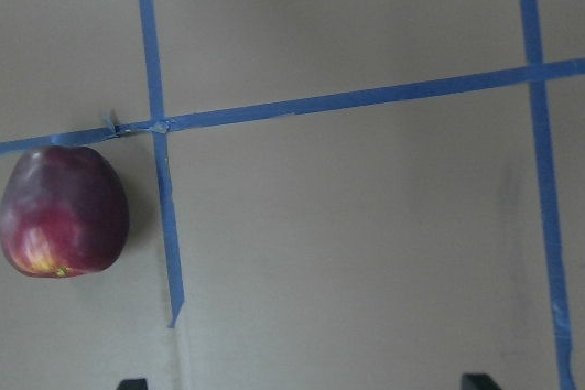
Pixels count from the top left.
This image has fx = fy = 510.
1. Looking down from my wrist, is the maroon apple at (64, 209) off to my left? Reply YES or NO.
YES
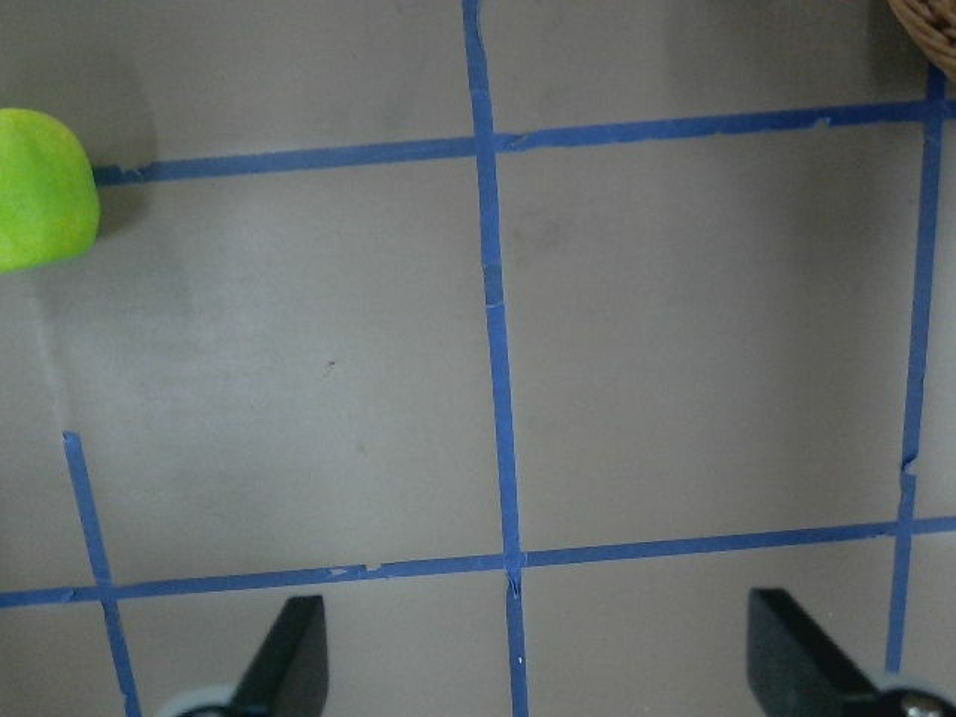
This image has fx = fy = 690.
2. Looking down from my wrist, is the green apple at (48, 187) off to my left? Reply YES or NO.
YES
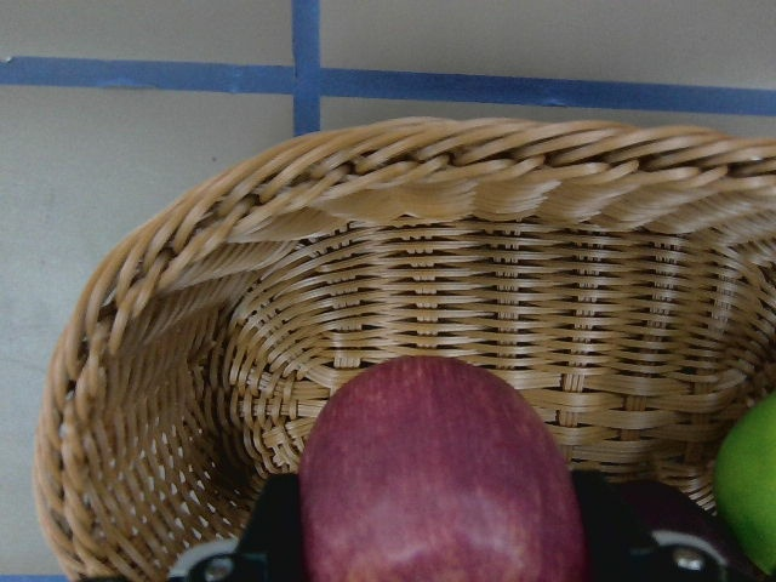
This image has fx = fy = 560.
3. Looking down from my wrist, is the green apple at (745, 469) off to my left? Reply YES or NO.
NO
